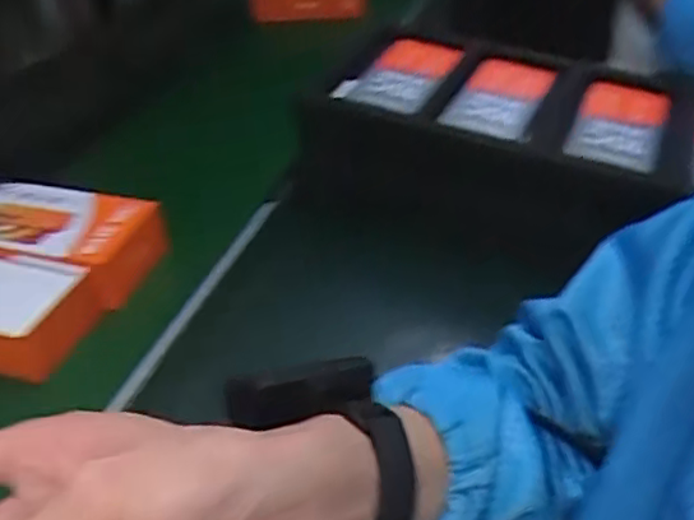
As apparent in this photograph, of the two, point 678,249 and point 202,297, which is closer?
point 678,249

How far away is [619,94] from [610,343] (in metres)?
0.43

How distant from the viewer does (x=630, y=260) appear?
1.203 feet

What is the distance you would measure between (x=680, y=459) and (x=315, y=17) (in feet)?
3.52

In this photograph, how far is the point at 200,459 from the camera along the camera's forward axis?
241mm

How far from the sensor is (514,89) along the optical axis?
0.73m

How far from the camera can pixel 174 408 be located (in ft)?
2.09

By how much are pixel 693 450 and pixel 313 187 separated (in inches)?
20.33

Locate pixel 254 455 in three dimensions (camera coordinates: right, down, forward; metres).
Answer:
(-0.032, 0.067, 0.246)

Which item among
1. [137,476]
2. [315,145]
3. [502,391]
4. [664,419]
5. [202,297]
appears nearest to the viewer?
[137,476]

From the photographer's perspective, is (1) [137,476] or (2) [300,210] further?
(2) [300,210]

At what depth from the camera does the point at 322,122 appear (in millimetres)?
714

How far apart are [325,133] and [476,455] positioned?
1.492 ft

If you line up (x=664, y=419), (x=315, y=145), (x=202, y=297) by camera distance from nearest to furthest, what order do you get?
1. (x=664, y=419)
2. (x=202, y=297)
3. (x=315, y=145)

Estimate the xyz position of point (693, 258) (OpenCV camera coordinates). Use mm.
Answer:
(163, -1, 338)

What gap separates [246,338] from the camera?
0.70m

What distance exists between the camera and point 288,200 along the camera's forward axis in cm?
76.7

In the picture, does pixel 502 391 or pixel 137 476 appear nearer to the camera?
pixel 137 476

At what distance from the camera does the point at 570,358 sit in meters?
0.37

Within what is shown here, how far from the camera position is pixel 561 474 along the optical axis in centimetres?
37.7

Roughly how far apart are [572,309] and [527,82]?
1.383 feet

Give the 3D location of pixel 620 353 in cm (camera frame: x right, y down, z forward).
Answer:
(13.5, 4.6, 35.5)

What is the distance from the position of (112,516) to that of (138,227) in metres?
0.46
